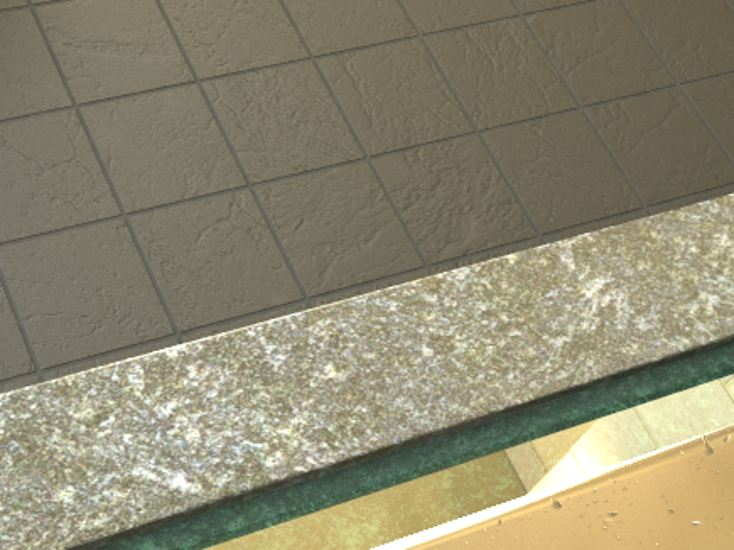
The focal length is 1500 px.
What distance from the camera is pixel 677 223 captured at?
68.5 inches

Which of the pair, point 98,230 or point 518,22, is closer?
point 98,230

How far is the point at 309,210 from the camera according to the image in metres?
1.70

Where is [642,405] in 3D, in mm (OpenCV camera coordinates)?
(294, 140, 1676)

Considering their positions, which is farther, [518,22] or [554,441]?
[518,22]

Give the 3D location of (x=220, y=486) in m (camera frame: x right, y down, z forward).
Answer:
(-0.14, 0.20, 1.40)

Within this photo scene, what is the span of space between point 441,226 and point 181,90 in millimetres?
341

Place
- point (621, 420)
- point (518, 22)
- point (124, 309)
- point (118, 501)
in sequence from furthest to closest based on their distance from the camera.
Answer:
point (518, 22) → point (621, 420) → point (124, 309) → point (118, 501)

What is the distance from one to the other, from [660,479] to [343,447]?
0.75 meters

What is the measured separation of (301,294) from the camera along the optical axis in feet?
5.36

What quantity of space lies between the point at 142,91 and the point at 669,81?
2.28 ft

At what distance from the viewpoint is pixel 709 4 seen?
6.83 ft

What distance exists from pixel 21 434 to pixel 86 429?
0.20 ft

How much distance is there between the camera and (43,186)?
1606 mm

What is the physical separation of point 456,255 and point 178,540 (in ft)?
1.62

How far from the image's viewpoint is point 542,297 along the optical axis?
64.1 inches

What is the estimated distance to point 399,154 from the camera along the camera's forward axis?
178cm

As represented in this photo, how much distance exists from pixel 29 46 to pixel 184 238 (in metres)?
0.31

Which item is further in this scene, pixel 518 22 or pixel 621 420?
pixel 518 22

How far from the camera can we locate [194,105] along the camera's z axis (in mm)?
1728

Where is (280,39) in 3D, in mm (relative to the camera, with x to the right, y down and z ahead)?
(-105, -288, 1822)

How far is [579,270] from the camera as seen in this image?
5.45 feet

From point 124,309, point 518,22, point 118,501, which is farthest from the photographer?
point 518,22
